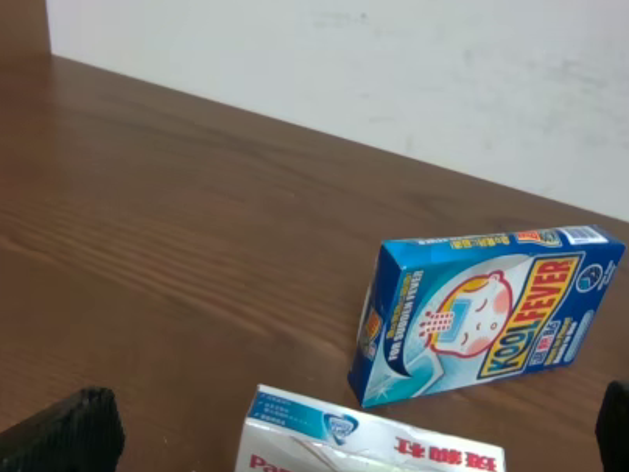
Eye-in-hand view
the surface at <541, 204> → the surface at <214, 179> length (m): 0.368
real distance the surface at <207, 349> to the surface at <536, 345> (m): 0.214
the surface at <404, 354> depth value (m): 0.287
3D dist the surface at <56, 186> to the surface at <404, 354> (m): 0.330
